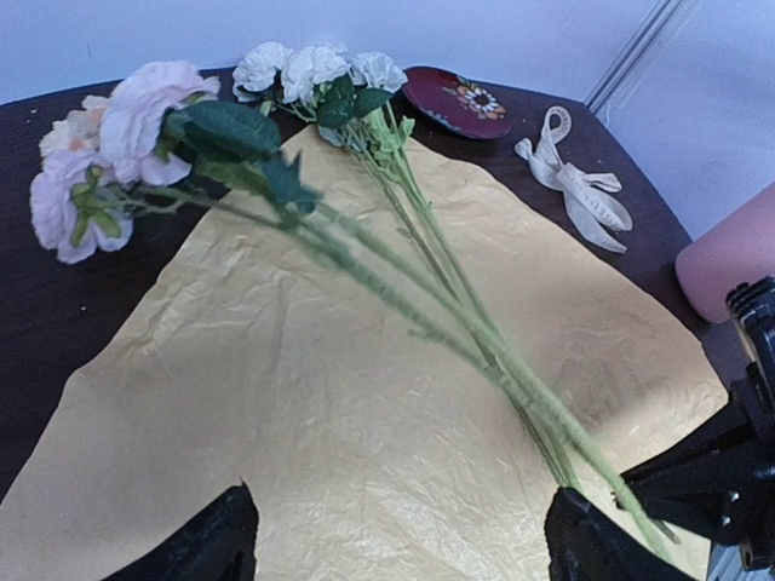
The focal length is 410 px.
Robot self-check: advance 4.1 inches in gripper direction; still short of the paper at (257, 369)?

Yes

Move the end effector until it points at the cream ribbon — how far in each direction, sideways and vertical? Tell me briefly.

The offset is 9 inches to the right and 0 inches up.

how much to nudge the hand left or right for the paper at (257, 369)
Tell me briefly.

Close to 4 inches to the left.

